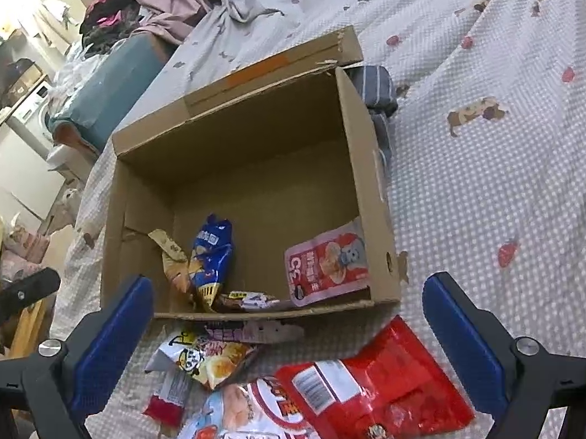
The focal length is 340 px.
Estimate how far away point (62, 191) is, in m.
2.427
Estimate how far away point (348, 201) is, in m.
0.325
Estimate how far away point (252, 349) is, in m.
0.252
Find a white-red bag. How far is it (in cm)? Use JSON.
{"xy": [246, 432], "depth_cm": 16.6}
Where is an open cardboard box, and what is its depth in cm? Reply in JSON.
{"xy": [246, 123], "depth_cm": 33.1}
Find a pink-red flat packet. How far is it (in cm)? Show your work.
Location: (329, 261)
Opposite edges: (317, 235), (335, 296)
Size in pixels = √((335 − 317)² + (296 − 235)²) = 64 px
Real size ≈ 5.9 cm
Distance from the camera = focal length × real size / size in pixels = 340 × 5.9 / 64 = 31.3 cm
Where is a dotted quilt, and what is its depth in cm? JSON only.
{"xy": [550, 144], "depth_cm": 25.5}
